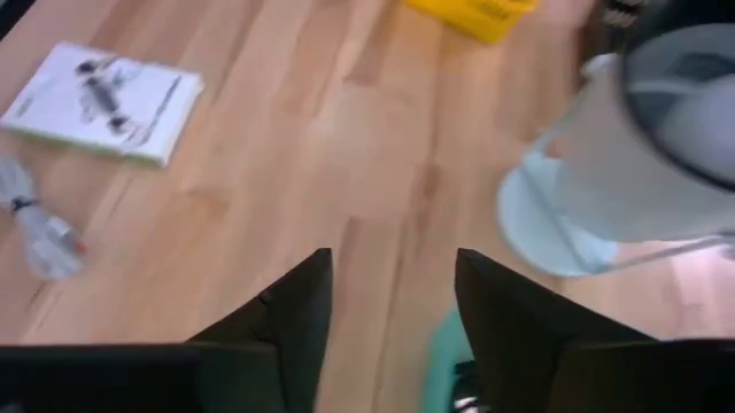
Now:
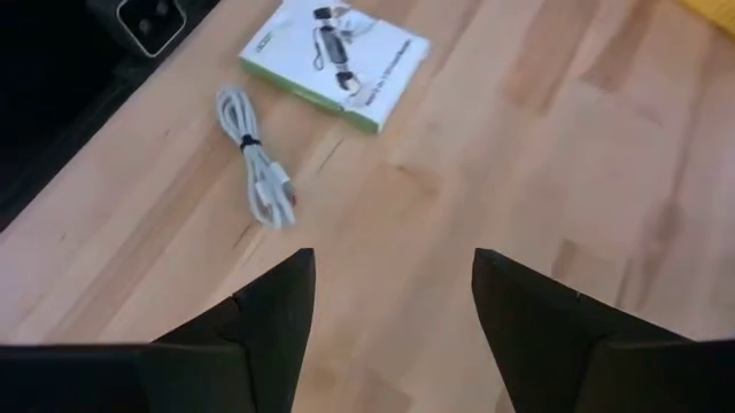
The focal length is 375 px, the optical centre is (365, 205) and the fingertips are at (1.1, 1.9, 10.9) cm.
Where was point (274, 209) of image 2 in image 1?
[53, 265]
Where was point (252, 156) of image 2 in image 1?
[24, 219]
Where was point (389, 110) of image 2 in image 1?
[172, 143]
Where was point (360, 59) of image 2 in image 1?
[131, 103]
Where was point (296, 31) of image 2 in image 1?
[59, 90]
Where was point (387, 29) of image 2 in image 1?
[153, 73]
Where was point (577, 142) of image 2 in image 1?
[348, 133]
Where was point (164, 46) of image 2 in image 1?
out of view
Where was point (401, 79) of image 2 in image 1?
[176, 114]
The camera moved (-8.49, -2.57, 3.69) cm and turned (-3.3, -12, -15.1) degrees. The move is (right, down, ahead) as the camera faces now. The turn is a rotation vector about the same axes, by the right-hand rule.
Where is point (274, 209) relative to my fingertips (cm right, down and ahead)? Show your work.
In image 1: (53, 265)
Lens distortion: small
With the camera's turn undone = (53, 265) rotated by (3.3, 12, 15.1) degrees = (166, 174)
Parallax in x = 166 - 274 = -108 px
Pixels from centre = 166 - 365 = -199 px
Depth = (focal length * move right - pixels from centre * move ahead) / parallax = (375 * (-8.49) - (-199) * 3.69) / (-108) = (-3183.75 - (-734.31)) / (-108) = -2449.44 / (-108) = 22.7 cm
Right of the camera = (x - centre x) * depth / focal length = (274 - 365) * 22.7 / 375 = -5.5 cm
Down from the camera = (y - centre y) * depth / focal length = (209 - 205) * 22.7 / 375 = 0.2 cm
Offset = (right, down, depth) - fingertips = (-5.5, 0.2, 22.7) - (1.1, 1.9, 10.9) = (-6.6, -1.7, 11.8) cm
Would the fingertips close on that exact spot? no
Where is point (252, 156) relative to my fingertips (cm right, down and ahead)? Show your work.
In image 1: (24, 219)
Lens distortion: small
With the camera's turn undone = (24, 219) rotated by (3.3, 12, 15.1) degrees = (153, 129)
Parallax in x = 153 - 252 = -99 px
Pixels from centre = 153 - 365 = -212 px
Depth = (focal length * move right - pixels from centre * move ahead) / parallax = (375 * (-8.49) - (-212) * 3.69) / (-99) = (-3183.75 - (-782.28)) / (-99) = -2401.47 / (-99) = 24.3 cm
Right of the camera = (x - centre x) * depth / focal length = (252 - 365) * 24.3 / 375 = -7.3 cm
Down from the camera = (y - centre y) * depth / focal length = (156 - 205) * 24.3 / 375 = -3.2 cm
Offset = (right, down, depth) - fingertips = (-7.3, -3.2, 24.3) - (1.1, 1.9, 10.9) = (-8.4, -5.1, 13.4) cm
Would the fingertips close on that exact spot? no
